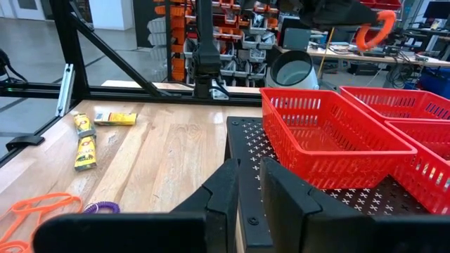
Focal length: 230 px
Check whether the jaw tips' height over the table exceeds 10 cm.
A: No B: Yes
B: Yes
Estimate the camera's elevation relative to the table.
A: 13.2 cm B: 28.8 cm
B: 28.8 cm
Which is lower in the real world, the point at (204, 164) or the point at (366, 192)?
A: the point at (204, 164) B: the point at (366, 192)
A: the point at (204, 164)
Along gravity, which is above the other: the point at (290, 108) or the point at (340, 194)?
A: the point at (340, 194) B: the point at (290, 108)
B: the point at (290, 108)
